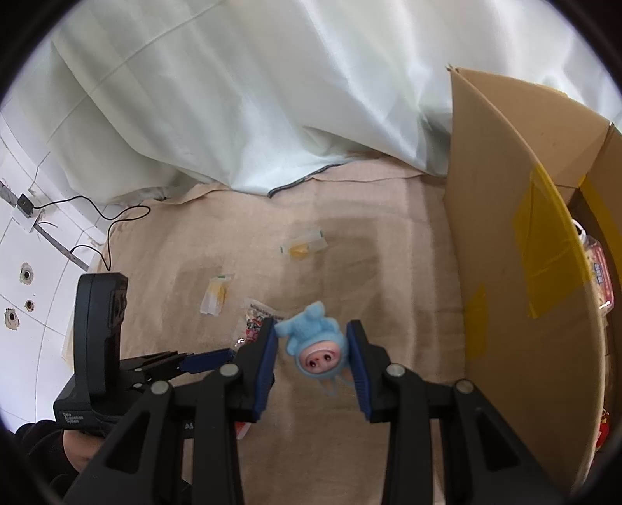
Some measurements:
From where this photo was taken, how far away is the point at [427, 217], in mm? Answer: 243 mm
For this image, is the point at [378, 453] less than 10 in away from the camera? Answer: Yes
